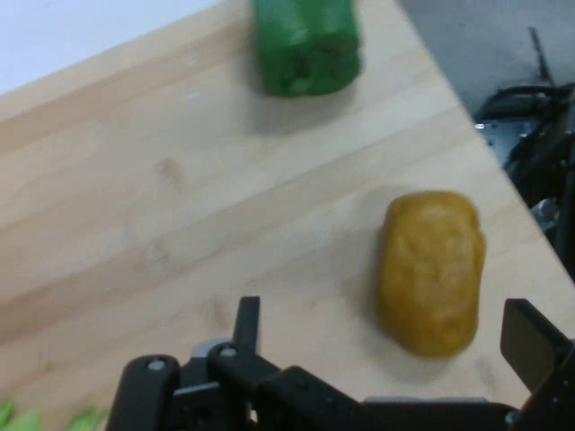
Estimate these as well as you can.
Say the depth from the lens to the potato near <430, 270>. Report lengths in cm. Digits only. 28.1
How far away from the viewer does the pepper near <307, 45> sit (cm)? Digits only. 30.4
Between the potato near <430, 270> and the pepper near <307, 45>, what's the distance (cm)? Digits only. 14.0
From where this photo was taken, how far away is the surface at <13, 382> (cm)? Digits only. 32.2
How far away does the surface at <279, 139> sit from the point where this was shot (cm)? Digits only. 35.4
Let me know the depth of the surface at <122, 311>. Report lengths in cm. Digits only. 33.0
